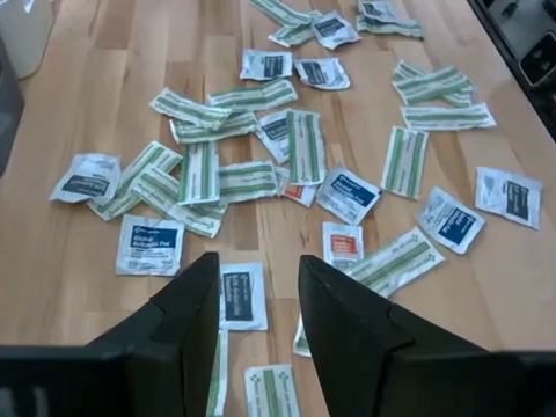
Which direction, left or right, would a camera pan that heads toward the green-and-white strip packet at 408,140?

right

Suppose the white packet at 151,239 gets nudged to the left in the picture; would it end up more centred?

no

Viewing this photo on a small screen that starts at the top and scrolls down, which of the green-and-white strip packet at 408,140 or the white packet at 151,239 comes into view first?

the green-and-white strip packet

Which horizontal direction in the image must a gripper holding the green-and-white strip packet at 408,140 go to deliver it to the white packet at 151,239, left or right?

left

